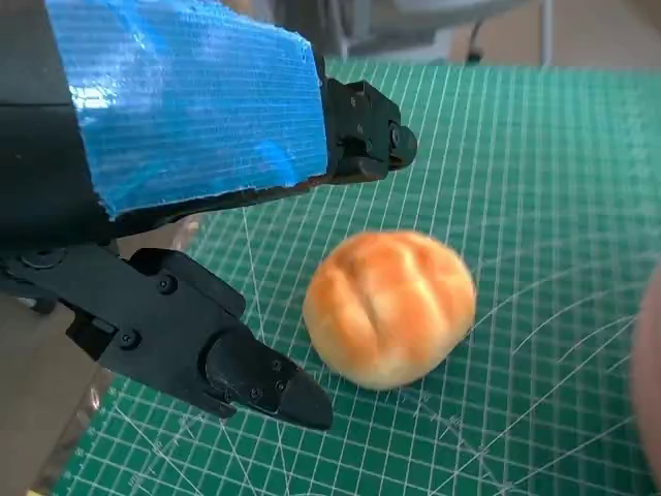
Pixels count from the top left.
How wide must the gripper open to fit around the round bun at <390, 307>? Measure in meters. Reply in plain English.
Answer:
Width-wise, the round bun at <390, 307> comes in at 0.069 meters.
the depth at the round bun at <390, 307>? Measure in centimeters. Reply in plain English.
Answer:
Relative to the camera, the round bun at <390, 307> sits at a depth of 16.6 centimeters.
